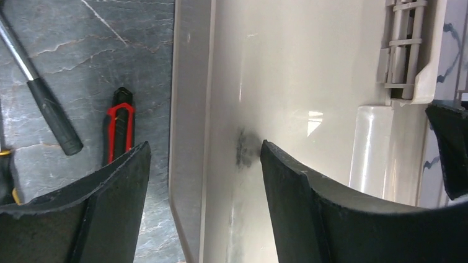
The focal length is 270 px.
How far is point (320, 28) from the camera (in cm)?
18.3
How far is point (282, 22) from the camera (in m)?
0.166
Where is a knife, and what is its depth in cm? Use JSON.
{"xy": [120, 126], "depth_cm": 28.5}
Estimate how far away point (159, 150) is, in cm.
32.4
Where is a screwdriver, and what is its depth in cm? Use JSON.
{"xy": [0, 164], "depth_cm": 23.6}
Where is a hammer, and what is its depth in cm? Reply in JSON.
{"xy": [48, 103], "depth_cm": 25.2}
